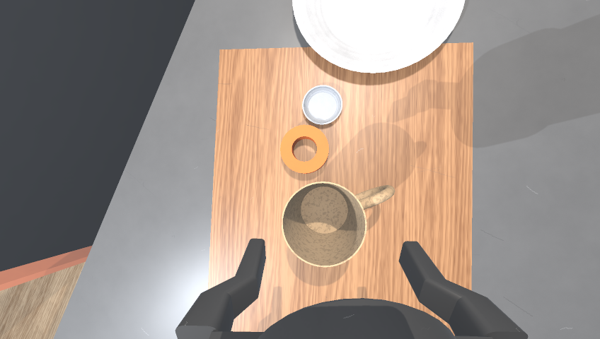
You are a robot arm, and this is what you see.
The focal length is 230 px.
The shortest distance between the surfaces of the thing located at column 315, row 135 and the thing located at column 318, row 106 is 0.006 m.
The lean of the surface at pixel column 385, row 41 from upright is 90 degrees.
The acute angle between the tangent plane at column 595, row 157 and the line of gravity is 90 degrees.
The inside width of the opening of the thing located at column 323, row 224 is 0.073 m.
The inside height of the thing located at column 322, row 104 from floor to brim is 0.007 m.
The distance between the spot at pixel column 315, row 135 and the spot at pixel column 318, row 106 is 0.046 m.
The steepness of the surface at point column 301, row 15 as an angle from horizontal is 24 degrees.
